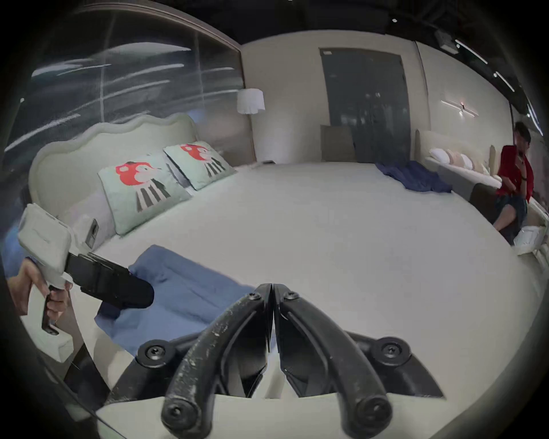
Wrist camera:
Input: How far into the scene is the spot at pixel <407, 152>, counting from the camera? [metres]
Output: 2.009 m
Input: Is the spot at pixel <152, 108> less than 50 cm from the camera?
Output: no
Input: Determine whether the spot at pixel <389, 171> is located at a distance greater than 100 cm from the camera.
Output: no
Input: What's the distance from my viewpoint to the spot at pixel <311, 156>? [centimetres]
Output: 253.3 cm
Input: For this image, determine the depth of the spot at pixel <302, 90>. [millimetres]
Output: 2058 mm
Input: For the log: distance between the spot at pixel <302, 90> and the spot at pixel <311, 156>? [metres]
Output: 1.144 m
